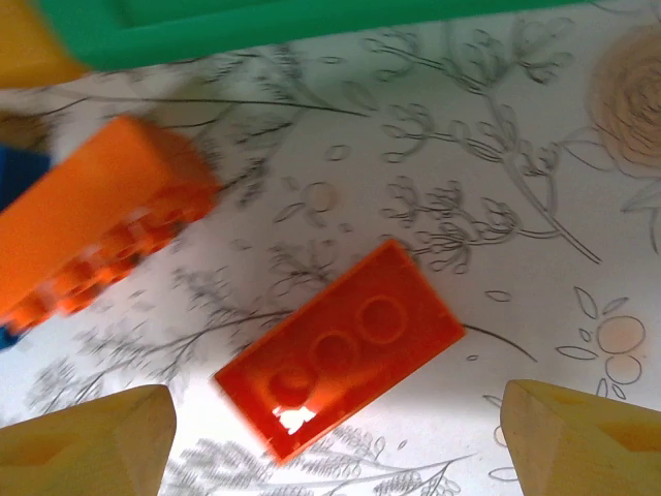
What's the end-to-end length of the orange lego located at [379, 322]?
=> 63 millimeters
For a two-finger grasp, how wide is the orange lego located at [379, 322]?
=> 31 millimeters
